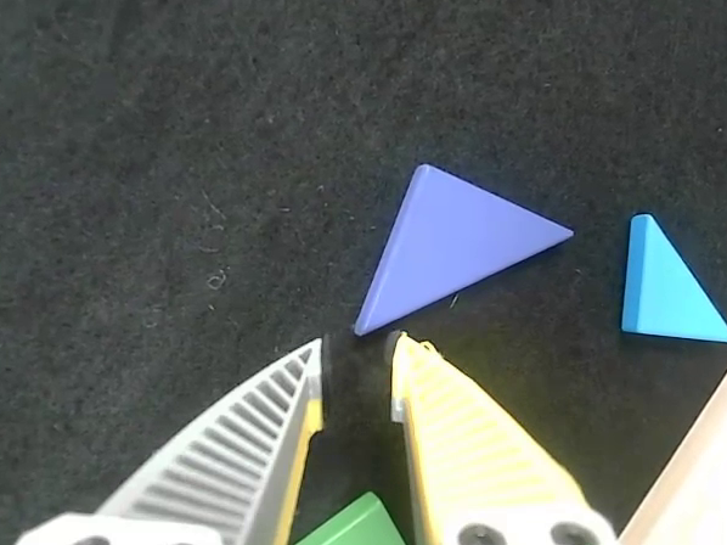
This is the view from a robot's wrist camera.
Find the difference in distance from the camera, the purple triangle near (450, 242) versus pixel (207, 517).
2.7 in
how far away is pixel (383, 219) from the camera in this shot
6.0 in
What's the straight distance from pixel (207, 517) over to the purple triangle near (450, 242)?
3.7 in
Pixel (488, 340) is how far from pixel (4, 443)?
5.0 in
Depth estimate for pixel (354, 483), please.
5.9 in
